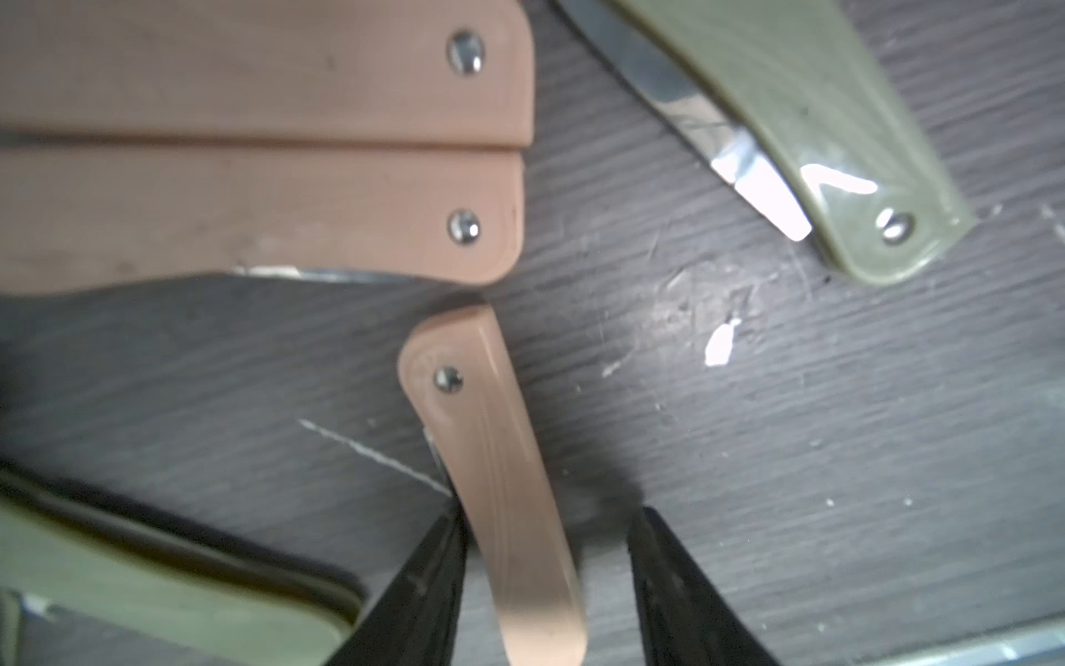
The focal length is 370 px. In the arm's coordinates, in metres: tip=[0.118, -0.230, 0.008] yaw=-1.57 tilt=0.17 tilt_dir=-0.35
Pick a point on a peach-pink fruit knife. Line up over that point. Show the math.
Peach-pink fruit knife: pixel (491, 460)
Going straight down, the gripper lands at: (543, 531)
Error right in the image: about -0.012 m
Error up in the image: about 0.026 m
Image right, in the arm's axes = (cos(yaw), sin(yaw)) = (cos(-1.57), sin(-1.57)) = (0.001, -1.000)
Image up, in the arm's axes = (-sin(yaw), cos(yaw)) = (1.000, 0.001)
Move = error right * image right + error up * image up = -0.012 * (0.001, -1.000) + 0.026 * (1.000, 0.001) = (0.026, 0.012) m
Target = tip + move = (0.118, -0.230) + (0.026, 0.012) = (0.144, -0.218) m
Length of the move = sqrt(0.026^2 + 0.012^2) = 0.029 m
Already lined up (within 0.02 m)? 0.029 >= 0.02, so no
